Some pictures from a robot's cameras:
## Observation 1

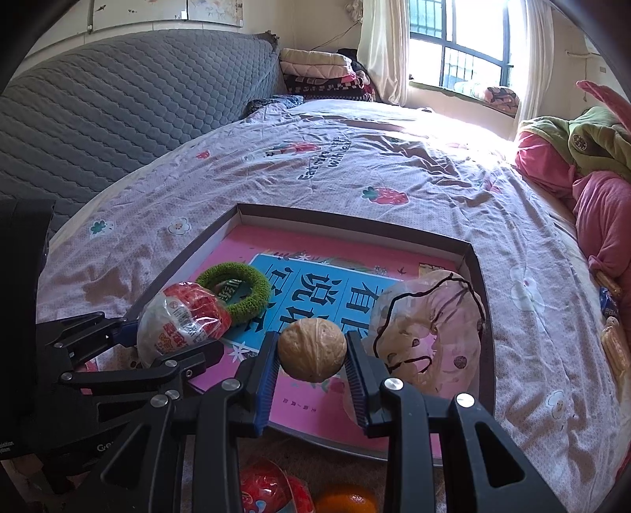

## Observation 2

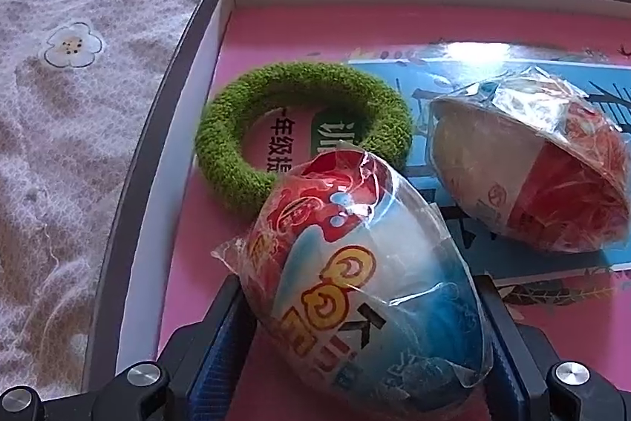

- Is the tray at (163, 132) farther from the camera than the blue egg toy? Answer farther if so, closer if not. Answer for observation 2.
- farther
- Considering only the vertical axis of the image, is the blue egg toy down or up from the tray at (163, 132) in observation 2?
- down
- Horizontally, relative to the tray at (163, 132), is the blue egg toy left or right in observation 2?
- right
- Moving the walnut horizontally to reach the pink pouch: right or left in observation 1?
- right
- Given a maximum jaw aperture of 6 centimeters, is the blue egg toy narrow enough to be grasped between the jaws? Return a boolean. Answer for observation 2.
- true
